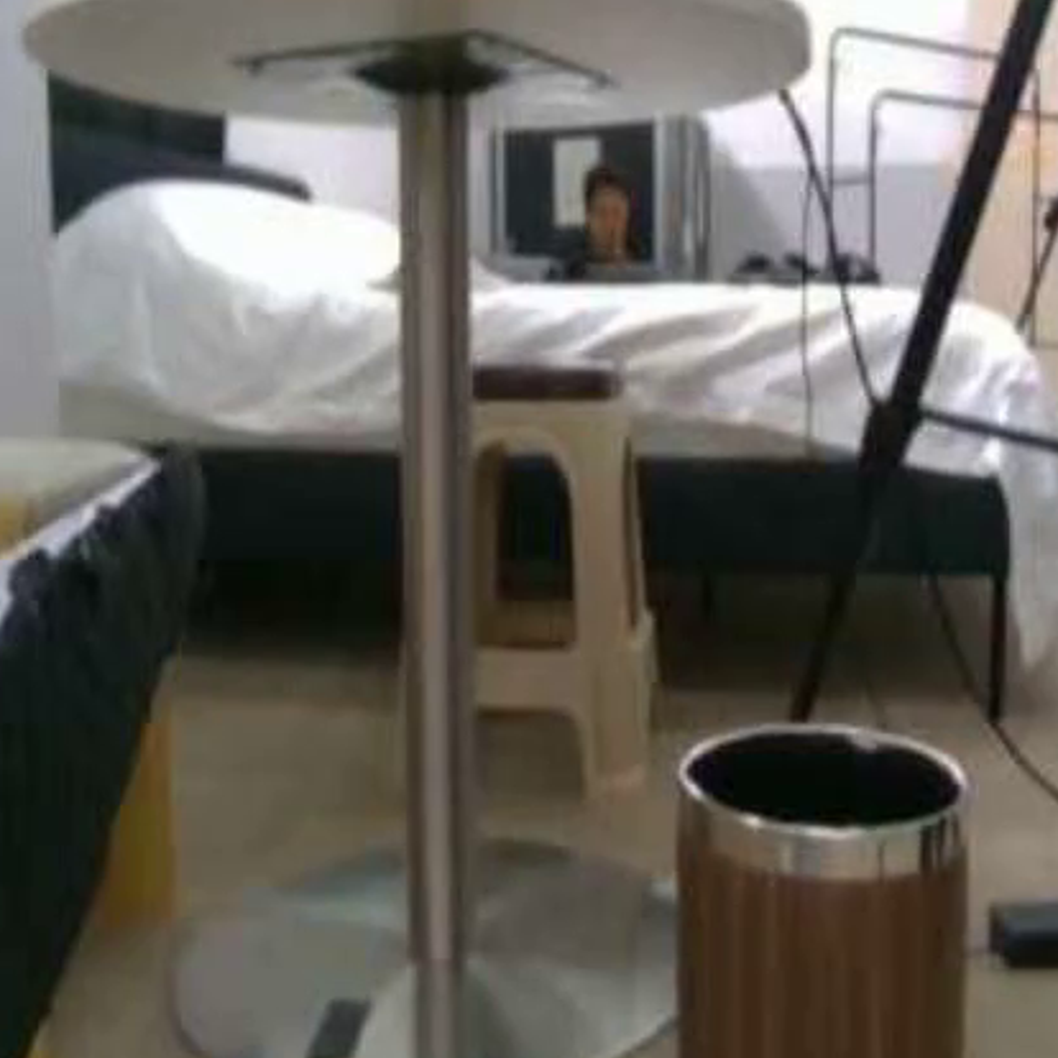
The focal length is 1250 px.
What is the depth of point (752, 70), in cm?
117.2
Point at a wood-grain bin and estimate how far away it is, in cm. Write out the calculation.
Pixel: (816, 995)
Edge pixels: (678, 1009), (964, 1009)
Apparent size = 964 - 678 = 286 px
Real size: about 19.8 cm
Depth = focal length * real size / apparent size = 1250 * 19.8 / 286 = 86.5 cm
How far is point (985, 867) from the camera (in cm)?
146.9
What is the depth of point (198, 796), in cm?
179.4
